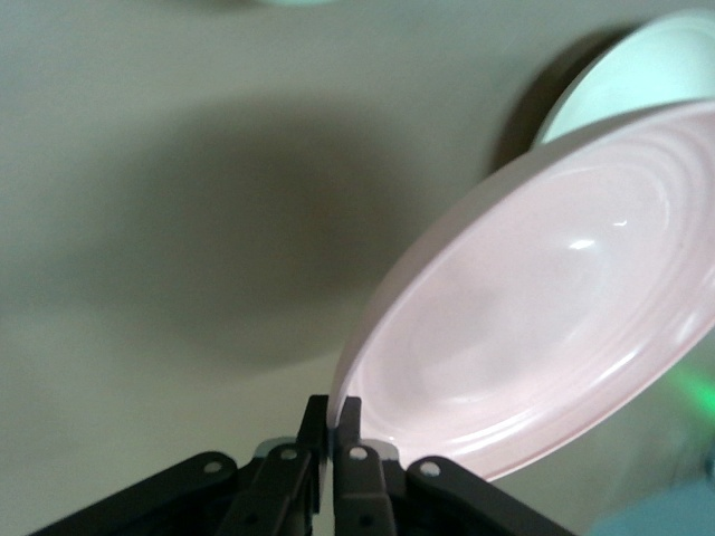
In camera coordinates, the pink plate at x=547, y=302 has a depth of 0.20 m.
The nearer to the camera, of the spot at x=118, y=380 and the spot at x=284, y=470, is the spot at x=284, y=470.
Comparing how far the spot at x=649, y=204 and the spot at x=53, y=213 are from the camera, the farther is the spot at x=53, y=213.
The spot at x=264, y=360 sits 0.34 m from the camera.
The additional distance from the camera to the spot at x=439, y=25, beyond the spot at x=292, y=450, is 0.14 m.
